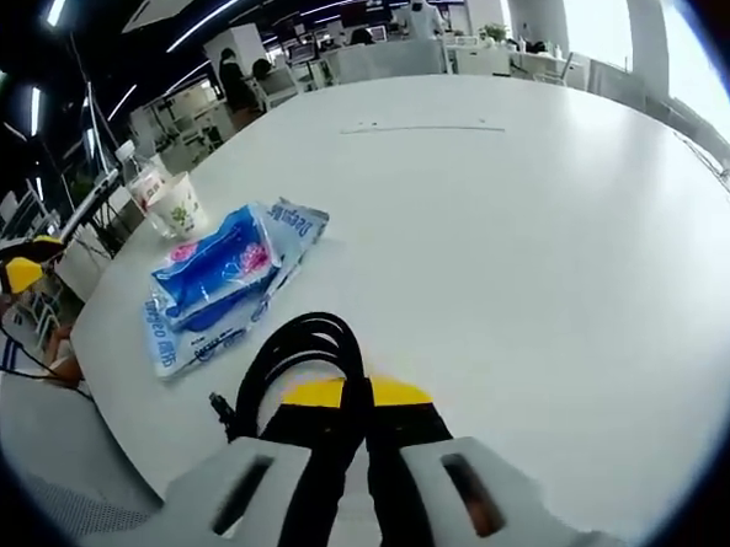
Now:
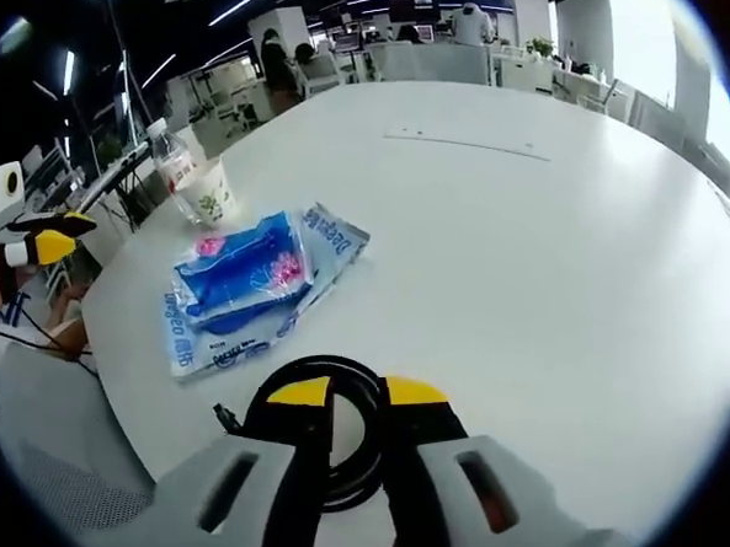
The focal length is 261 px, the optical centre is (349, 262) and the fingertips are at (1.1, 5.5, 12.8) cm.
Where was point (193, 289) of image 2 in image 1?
[171, 292]
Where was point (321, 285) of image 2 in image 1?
[288, 267]
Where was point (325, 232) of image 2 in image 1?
[288, 220]
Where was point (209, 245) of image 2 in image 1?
[183, 251]
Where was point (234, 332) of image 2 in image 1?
[212, 326]
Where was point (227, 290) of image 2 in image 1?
[202, 287]
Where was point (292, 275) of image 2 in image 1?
[260, 263]
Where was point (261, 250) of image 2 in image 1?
[230, 243]
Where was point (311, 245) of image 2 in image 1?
[276, 234]
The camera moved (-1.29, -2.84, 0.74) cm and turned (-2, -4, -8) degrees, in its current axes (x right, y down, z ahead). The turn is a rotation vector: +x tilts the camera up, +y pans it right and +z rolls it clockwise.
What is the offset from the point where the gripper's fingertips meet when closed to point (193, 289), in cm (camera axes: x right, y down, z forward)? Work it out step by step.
Match in image 1: (171, 292)
Lens distortion: too large to triangulate
Depth ≈ 21.9 cm
Right of the camera ≈ -15.0 cm
Down from the camera ≈ 2.6 cm
Offset = (right, down, depth) − fingertips = (-15.0, 2.6, 21.9) − (1.1, 5.5, 12.8) = (-16.1, -2.9, 9.1) cm
Would closing now pinch that exact spot? no
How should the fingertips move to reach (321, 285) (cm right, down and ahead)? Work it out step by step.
Match in image 1: (288, 267)
Lens distortion: small
Without the rotation = (288, 267) rotated by (2, 4, 8) degrees = (307, 251)
Parallax in y = 251 − 285 = -34 px
Pixels from centre = 251 − 262 = -11 px
Depth = (focal length × move down − pixels from centre × move ahead) / parallax = (261 × (-2.84) − (-11) × 0.74) / (-34) = (-741.24 − (-8.14)) / (-34) = -733.1 / (-34) = 21.6 cm
Right of the camera = (x − centre x) × depth / focal length = (321 − 349) × 21.6 / 261 = -2.3 cm
Down from the camera = (y − centre y) × depth / focal length = (285 − 262) × 21.6 / 261 = 1.9 cm
Offset = (right, down, depth) − fingertips = (-2.3, 1.9, 21.6) − (1.1, 5.5, 12.8) = (-3.4, -3.6, 8.8) cm
Would closing now pinch that exact spot? no
